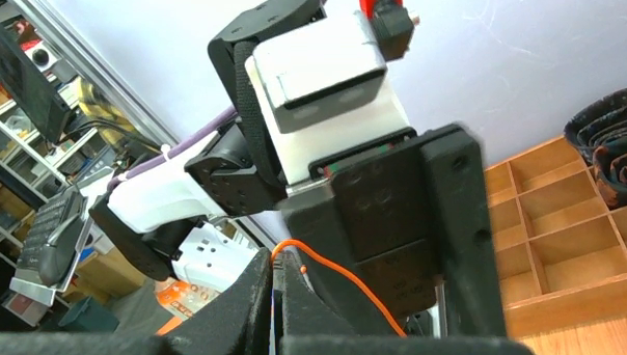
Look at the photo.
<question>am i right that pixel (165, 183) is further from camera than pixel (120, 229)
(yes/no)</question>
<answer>no</answer>
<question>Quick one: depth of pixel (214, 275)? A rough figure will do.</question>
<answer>around 49 cm</answer>
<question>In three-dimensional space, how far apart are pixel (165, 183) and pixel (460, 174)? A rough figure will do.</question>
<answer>around 28 cm</answer>
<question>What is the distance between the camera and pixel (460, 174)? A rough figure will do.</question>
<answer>around 18 cm</answer>
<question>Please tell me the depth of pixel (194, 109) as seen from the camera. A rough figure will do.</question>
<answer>around 71 cm</answer>
